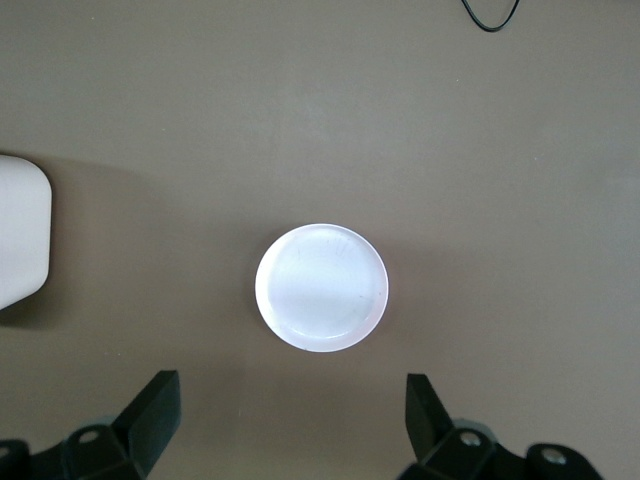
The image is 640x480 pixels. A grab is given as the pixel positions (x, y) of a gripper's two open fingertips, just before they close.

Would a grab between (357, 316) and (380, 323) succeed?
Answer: Yes

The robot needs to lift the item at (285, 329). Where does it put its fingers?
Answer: [[358, 287], [399, 298]]

